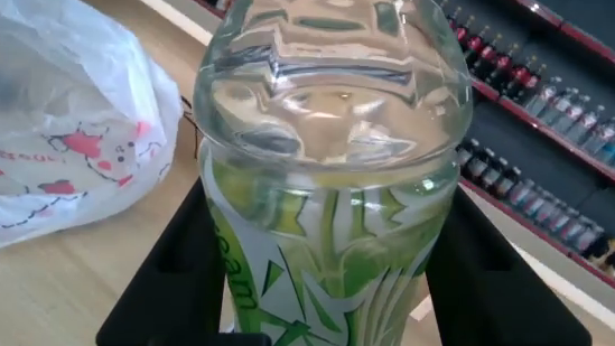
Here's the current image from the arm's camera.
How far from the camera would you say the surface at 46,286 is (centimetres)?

27.3 cm

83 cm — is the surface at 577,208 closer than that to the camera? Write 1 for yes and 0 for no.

0

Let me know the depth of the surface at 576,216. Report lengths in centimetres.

150.4 cm

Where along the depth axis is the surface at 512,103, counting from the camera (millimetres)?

1552 mm

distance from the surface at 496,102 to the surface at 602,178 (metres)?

0.545 m

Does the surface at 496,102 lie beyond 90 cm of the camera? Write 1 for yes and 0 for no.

1

